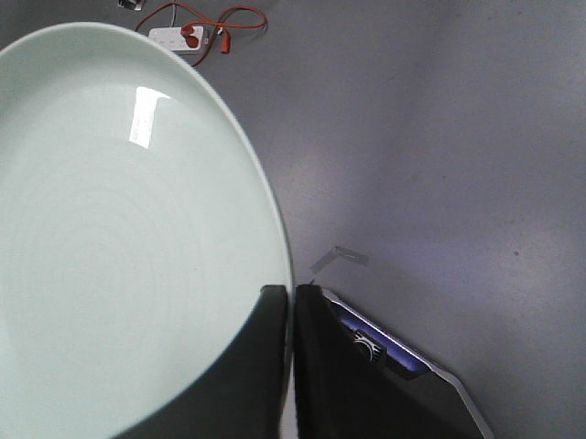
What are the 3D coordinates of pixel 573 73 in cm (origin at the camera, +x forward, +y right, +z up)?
(104.5, 64.3, 30.0)

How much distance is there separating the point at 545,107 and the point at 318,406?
117.0 cm

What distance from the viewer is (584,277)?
0.943 meters

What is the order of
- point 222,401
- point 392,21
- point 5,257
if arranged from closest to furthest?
point 222,401
point 5,257
point 392,21

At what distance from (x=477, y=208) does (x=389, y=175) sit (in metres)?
0.224

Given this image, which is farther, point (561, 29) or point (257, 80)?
point (257, 80)

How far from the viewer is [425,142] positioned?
3.744 ft

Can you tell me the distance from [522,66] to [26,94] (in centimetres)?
115.4

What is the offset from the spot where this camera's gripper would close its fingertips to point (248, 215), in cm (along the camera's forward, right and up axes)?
(2.9, -1.5, 2.6)

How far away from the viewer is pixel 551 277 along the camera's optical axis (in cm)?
96.5

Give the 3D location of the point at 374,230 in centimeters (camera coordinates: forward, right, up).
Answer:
(113.4, 20.6, -6.4)

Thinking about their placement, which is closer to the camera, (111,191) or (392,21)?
(111,191)

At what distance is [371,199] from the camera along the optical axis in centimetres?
115.8

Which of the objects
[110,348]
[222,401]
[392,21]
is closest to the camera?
[222,401]

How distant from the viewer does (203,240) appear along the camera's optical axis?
15.5 centimetres

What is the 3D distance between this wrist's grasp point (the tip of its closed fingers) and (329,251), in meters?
1.055

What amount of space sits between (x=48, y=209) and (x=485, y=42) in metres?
1.188

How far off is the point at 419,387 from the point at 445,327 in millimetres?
172

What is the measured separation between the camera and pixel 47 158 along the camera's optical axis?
0.186 m

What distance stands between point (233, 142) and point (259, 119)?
4.014ft

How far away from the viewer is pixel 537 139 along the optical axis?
3.425 feet

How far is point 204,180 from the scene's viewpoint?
0.514 ft

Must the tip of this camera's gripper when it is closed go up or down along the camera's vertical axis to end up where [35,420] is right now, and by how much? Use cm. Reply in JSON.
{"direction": "down", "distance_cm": 5.1}

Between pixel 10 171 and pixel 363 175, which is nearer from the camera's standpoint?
pixel 10 171

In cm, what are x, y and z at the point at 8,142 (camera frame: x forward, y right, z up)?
(19.3, -12.0, 2.6)

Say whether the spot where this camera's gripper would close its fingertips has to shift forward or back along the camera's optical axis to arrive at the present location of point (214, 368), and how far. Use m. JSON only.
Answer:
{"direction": "back", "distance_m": 0.044}

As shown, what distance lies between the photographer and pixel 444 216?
107.9cm
